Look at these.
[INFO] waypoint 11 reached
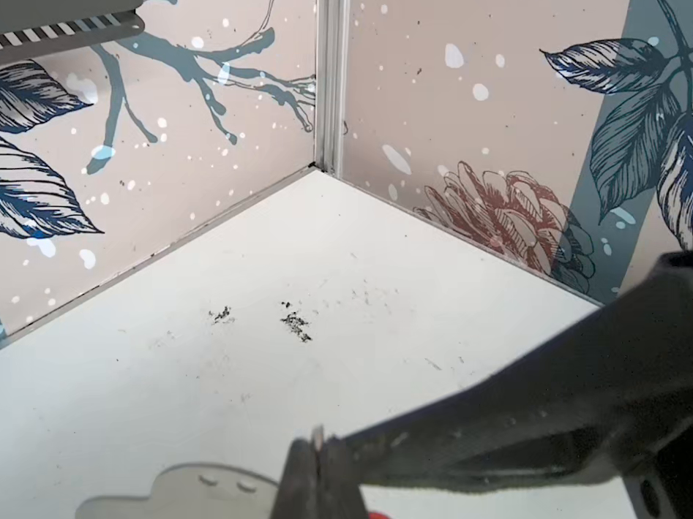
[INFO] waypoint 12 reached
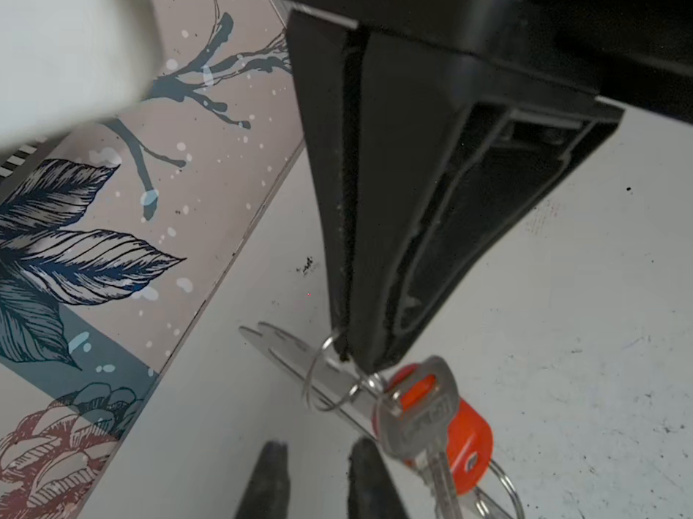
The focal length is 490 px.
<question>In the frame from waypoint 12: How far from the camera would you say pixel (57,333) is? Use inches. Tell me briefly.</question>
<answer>About 23.7 in from the camera.</answer>
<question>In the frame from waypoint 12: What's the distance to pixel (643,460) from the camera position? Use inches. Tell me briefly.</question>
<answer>Around 15.7 in.</answer>
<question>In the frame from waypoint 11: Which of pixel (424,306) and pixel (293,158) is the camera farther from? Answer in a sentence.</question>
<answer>Pixel (293,158) is further away.</answer>
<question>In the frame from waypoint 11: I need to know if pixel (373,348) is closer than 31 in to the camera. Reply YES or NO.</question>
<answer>YES</answer>
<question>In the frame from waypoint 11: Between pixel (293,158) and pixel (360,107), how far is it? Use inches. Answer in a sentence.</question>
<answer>It's about 5.9 in.</answer>
